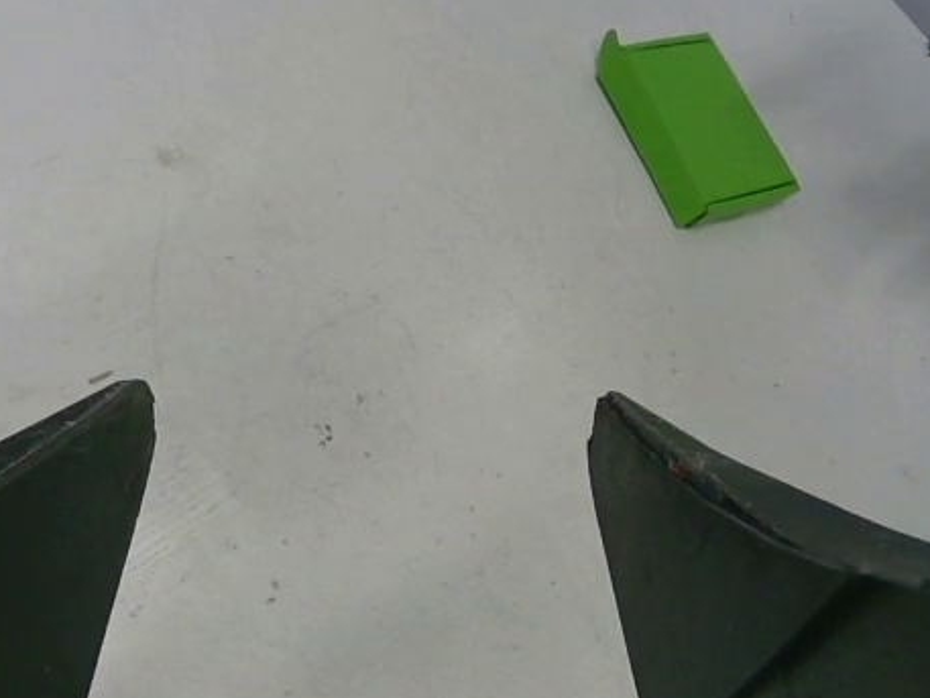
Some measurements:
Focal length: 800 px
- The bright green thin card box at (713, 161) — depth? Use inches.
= 19.9
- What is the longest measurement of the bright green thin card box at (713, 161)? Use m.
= 0.130
